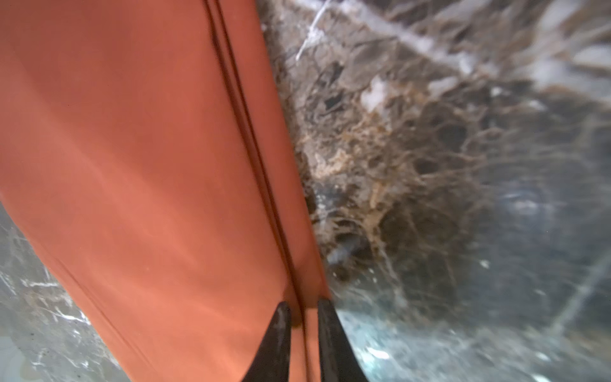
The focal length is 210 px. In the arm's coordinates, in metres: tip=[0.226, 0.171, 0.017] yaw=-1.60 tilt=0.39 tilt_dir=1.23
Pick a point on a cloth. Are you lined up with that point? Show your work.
Cloth: pixel (151, 193)
Going straight down, the gripper lands at: (308, 303)
Offset right in the image ≈ -0.076 m
Offset up in the image ≈ 0.044 m
Image right, in the arm's axes = (cos(yaw), sin(yaw)) = (cos(-1.60), sin(-1.60)) = (-0.029, -1.000)
Image up, in the arm's axes = (-sin(yaw), cos(yaw)) = (1.000, -0.029)
Move = offset right · image right + offset up · image up = -0.076 · (-0.029, -1.000) + 0.044 · (1.000, -0.029) = (0.046, 0.075) m
Target = tip + move = (0.226, 0.171) + (0.046, 0.075) = (0.272, 0.246) m
Distance to move = √(0.046² + 0.075²) = 0.088 m
Lined up (within 0.02 m)? 0.088 ≥ 0.02, so no
